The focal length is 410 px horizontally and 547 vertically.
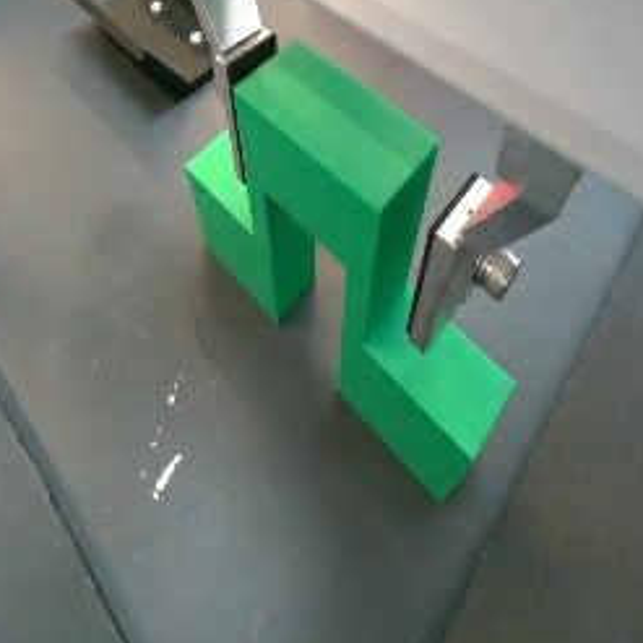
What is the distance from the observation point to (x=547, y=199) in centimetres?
8.4

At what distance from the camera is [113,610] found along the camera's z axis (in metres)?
0.159

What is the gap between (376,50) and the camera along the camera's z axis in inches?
12.27

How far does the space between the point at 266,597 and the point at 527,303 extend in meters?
0.170

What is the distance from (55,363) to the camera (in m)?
0.202

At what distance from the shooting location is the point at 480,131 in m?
0.275

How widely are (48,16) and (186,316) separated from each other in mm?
272

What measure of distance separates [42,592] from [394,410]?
0.460 feet

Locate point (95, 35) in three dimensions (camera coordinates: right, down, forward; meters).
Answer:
(-0.183, -0.173, 0.319)

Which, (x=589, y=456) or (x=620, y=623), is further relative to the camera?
(x=589, y=456)

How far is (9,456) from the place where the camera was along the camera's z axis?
0.552 feet

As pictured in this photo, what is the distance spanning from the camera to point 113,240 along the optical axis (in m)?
0.234

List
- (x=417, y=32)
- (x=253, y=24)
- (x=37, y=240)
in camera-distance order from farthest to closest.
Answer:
1. (x=37, y=240)
2. (x=253, y=24)
3. (x=417, y=32)

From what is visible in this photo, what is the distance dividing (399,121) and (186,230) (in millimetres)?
153

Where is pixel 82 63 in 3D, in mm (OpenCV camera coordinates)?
(-184, -149, 304)

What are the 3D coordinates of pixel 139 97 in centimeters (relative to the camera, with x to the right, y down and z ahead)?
(-13.1, -12.1, 28.7)

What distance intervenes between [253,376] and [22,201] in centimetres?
17.7

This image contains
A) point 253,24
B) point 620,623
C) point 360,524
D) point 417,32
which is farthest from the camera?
point 360,524

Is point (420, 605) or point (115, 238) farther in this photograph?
point (115, 238)

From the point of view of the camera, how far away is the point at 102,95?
288 millimetres

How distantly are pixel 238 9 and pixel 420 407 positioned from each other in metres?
0.123

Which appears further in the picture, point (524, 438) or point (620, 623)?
point (524, 438)

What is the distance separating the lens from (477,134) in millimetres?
274
